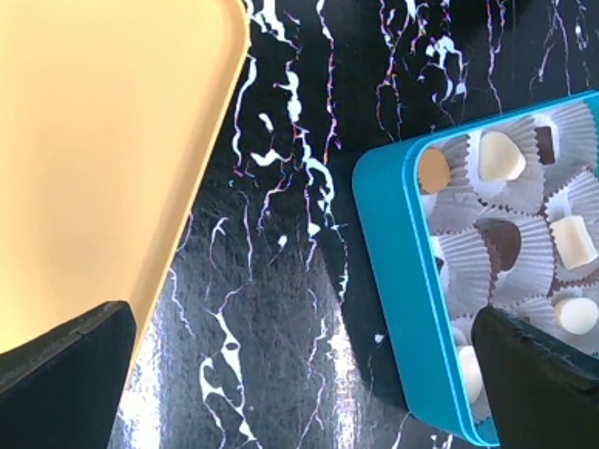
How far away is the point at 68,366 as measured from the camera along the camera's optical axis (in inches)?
4.33

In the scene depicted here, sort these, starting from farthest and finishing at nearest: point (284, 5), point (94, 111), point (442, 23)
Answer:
point (442, 23)
point (284, 5)
point (94, 111)

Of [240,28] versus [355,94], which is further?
[355,94]

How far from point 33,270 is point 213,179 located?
0.101 metres

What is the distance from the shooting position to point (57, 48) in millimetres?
292

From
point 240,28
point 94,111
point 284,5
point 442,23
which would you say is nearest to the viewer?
point 94,111

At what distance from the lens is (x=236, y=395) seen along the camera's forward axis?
33.2cm

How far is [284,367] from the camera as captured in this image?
0.346 m

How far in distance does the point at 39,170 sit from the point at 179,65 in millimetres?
89

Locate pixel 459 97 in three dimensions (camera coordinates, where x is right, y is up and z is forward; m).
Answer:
(0.108, 0.085, 0.406)

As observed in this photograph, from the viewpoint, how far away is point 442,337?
33.2 cm

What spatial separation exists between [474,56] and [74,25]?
0.258 metres

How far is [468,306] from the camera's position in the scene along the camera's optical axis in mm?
370

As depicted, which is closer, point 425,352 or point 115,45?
point 115,45

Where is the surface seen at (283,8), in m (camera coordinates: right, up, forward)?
(-0.009, 0.124, 0.348)

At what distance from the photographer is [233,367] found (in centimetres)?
33.2

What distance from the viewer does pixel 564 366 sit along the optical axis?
0.101 metres

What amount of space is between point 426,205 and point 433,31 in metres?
0.119

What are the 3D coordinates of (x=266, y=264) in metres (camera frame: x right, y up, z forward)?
(-0.019, -0.023, 0.342)

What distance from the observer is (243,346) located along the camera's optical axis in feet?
1.098

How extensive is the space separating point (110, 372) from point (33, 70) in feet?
0.670

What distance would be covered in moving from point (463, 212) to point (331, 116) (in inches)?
4.00
